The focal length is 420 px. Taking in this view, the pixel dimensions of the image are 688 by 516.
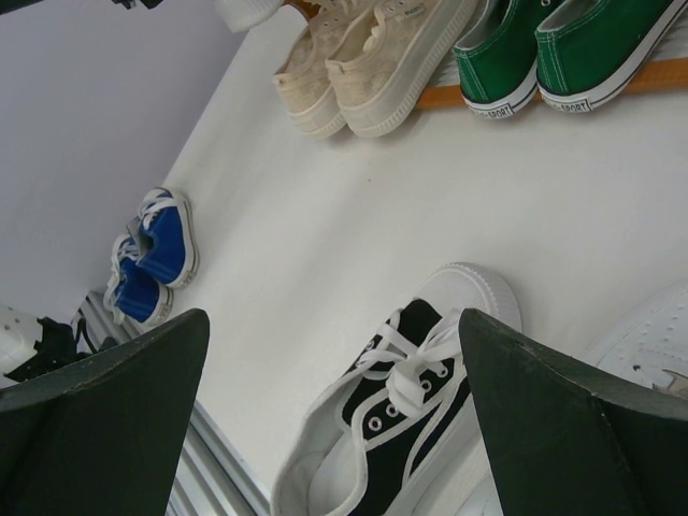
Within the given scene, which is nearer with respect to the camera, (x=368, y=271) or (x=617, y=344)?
(x=617, y=344)

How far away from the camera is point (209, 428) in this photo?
49.7cm

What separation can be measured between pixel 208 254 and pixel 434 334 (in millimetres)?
446

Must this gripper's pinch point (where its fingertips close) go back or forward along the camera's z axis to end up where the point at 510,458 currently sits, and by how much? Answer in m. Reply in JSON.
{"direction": "back", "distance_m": 0.043}

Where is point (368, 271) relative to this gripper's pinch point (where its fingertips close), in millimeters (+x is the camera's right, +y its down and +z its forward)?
(29, -10, 287)

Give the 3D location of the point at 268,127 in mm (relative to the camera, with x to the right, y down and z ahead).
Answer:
(-123, -217, 681)

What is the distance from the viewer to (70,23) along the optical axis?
74.6 cm

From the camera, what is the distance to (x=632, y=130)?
322 millimetres

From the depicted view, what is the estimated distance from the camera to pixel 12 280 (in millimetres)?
800

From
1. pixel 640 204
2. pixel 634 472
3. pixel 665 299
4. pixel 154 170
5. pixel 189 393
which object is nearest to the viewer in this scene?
pixel 634 472

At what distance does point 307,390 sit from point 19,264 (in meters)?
0.71

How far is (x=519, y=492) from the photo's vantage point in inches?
3.97

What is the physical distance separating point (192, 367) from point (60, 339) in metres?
0.58

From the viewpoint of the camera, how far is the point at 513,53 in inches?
13.14

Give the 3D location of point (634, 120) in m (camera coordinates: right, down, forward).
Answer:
(0.226, -0.109, 0.324)

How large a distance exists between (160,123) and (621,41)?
84.3 centimetres

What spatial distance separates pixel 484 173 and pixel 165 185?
2.245 ft

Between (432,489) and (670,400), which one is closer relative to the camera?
(670,400)

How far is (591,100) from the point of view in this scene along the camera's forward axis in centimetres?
31.5

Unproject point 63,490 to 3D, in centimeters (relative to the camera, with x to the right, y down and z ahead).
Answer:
(-4.8, 3.9, 7.1)

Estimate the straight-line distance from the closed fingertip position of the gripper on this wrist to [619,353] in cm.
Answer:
17.9

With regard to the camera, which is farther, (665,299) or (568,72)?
(568,72)

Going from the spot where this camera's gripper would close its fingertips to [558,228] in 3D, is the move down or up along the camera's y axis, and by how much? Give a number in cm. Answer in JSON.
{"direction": "up", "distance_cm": 4.6}

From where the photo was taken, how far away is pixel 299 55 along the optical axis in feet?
1.64

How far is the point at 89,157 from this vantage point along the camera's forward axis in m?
0.82

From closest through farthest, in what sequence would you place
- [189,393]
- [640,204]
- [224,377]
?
[189,393] → [640,204] → [224,377]

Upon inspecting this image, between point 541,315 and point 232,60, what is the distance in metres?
0.84
